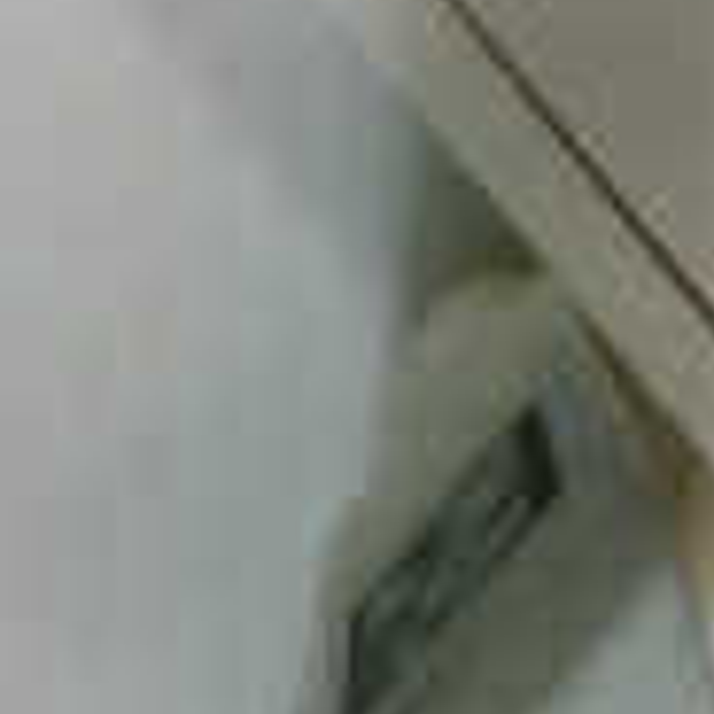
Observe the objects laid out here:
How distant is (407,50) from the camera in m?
0.13

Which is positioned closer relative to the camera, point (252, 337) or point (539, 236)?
point (539, 236)

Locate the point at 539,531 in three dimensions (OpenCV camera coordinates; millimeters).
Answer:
(13, 7, 87)

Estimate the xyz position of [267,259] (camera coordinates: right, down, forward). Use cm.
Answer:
(-1.1, -0.7, 15.8)

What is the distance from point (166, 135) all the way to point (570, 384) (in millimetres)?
69

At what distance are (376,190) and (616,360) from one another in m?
0.04

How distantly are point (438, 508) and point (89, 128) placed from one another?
2.60 inches

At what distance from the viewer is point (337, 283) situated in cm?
15.8

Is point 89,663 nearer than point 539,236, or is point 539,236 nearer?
point 539,236

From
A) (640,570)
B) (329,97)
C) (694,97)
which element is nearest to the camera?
(640,570)

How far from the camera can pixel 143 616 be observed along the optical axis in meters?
0.16

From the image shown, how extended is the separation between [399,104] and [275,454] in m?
0.03

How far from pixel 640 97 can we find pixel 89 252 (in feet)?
0.23

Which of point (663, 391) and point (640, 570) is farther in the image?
point (663, 391)

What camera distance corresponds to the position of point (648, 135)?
12.8cm

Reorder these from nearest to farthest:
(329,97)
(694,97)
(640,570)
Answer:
(640,570), (694,97), (329,97)

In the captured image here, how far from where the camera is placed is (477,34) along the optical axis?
0.420 feet

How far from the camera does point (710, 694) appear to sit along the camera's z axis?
0.07 m

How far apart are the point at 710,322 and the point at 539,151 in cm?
2.1

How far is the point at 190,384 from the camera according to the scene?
0.16 metres

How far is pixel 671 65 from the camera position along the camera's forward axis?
0.415 feet

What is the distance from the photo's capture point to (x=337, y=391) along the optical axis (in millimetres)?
159

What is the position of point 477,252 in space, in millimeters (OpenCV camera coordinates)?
(15, -8, 157)
